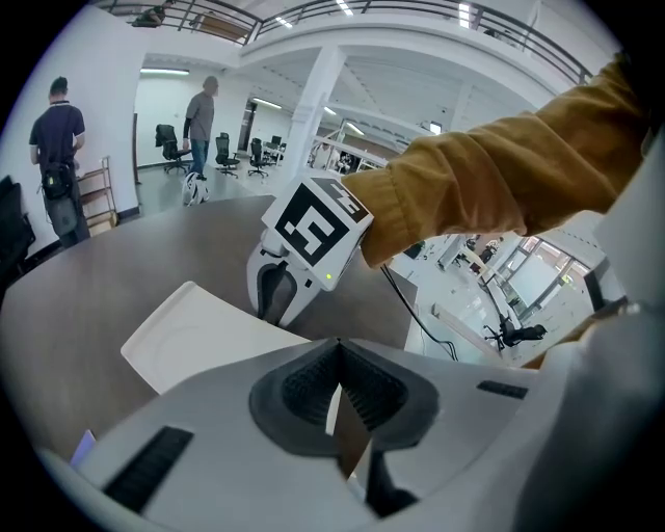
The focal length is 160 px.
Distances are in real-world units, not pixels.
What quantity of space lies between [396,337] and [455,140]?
1.262 feet

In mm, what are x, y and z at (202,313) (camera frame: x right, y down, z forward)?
(-175, 67, 166)

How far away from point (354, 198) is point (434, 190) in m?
0.087

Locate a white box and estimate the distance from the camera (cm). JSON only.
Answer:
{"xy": [207, 326], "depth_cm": 15.7}

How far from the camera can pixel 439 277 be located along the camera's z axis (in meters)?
3.291

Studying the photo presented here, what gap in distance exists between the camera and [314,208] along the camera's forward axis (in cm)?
10.6

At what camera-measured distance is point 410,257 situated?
1.783 meters

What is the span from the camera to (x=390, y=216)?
157 millimetres

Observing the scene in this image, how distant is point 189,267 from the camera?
0.278 meters

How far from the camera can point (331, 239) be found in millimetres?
111

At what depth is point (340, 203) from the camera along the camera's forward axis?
0.108m

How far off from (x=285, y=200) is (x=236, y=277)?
0.281 m

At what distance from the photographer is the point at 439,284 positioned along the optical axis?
3030 millimetres

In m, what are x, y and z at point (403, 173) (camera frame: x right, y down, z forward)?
(0.075, -0.096, 0.146)

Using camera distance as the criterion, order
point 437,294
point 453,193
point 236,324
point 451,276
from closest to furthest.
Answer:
point 453,193
point 236,324
point 437,294
point 451,276

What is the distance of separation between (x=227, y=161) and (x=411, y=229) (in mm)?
5152

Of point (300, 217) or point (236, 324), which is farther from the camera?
point (236, 324)

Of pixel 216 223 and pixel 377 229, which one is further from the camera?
pixel 216 223
